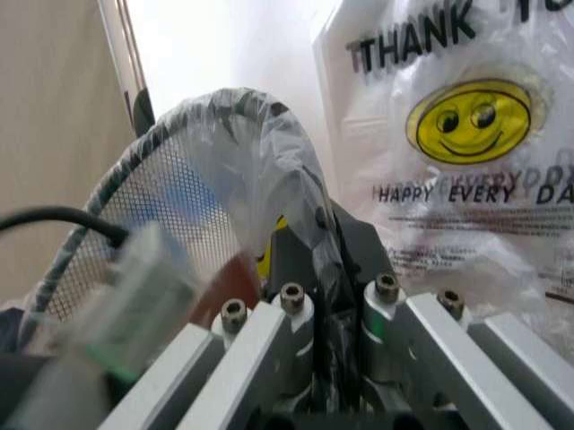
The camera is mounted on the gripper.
For this image, determine the depth of the trash bin located at (117, 192). Give it in m.

The camera is 0.199 metres from the trash bin located at (117, 192).

For this image, determine the depth of the point at (465, 28). Give it in m.

The camera is 0.297 metres from the point at (465, 28).

For this image, determine the depth of the point at (245, 69). Give it in m.

The camera is 0.564 metres from the point at (245, 69).

